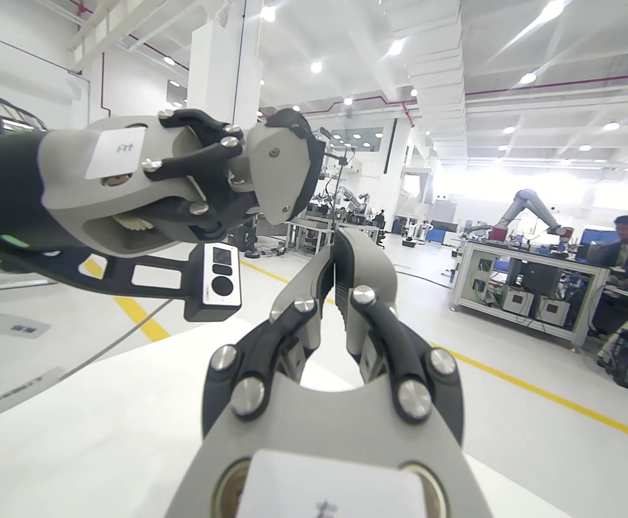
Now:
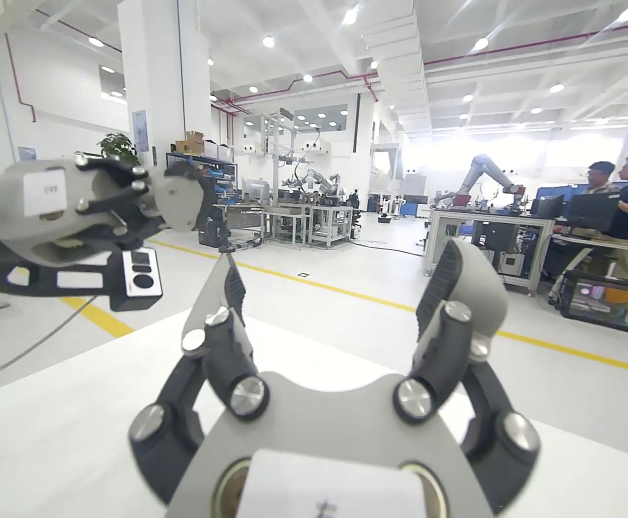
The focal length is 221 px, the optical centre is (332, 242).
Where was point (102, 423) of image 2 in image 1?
[125, 450]
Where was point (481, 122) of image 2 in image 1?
[521, 155]
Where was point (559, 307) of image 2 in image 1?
[612, 372]
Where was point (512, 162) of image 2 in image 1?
[554, 199]
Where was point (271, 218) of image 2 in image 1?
[297, 229]
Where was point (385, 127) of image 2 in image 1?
[419, 152]
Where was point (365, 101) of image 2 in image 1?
[401, 126]
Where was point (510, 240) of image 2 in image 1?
[552, 284]
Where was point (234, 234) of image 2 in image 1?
[260, 241]
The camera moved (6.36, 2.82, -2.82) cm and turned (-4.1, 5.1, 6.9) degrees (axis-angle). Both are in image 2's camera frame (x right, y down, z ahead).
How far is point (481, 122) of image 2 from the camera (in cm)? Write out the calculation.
Match in image 1: (521, 155)
Lens distortion: small
With the camera's turn undone = (521, 155) rotated by (4.1, -5.1, -6.9) degrees = (483, 122)
Disparity in x = 483 - 481 = 2 px, too small to triangulate
Depth by eye ~ 673.3 cm
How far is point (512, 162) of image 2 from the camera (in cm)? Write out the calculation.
Match in image 1: (554, 199)
Lens distortion: small
With the camera's turn undone = (554, 199) rotated by (4.1, -5.1, -6.9) degrees = (514, 163)
Disparity in x = 514 - 512 = 2 px, too small to triangulate
Depth by eye ~ 659.3 cm
